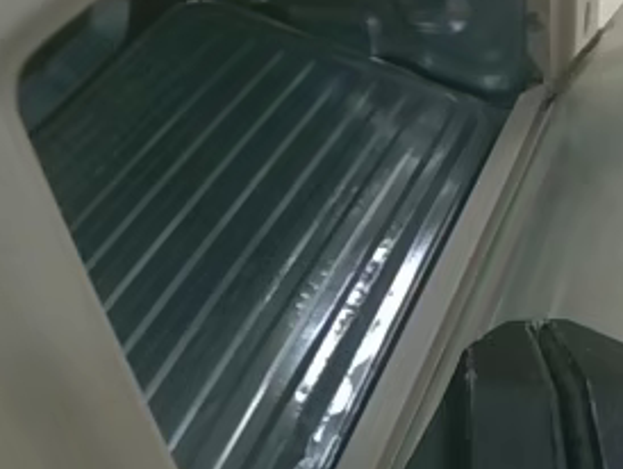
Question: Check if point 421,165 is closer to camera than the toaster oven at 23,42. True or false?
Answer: false

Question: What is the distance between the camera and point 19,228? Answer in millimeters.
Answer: roughly 92 millimeters

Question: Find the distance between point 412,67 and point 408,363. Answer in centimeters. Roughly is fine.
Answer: roughly 15 centimeters

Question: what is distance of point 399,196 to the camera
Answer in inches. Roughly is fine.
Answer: roughly 11 inches

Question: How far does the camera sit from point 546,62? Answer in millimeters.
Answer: roughly 308 millimeters

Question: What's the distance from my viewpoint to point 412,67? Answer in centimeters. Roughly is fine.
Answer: roughly 33 centimeters

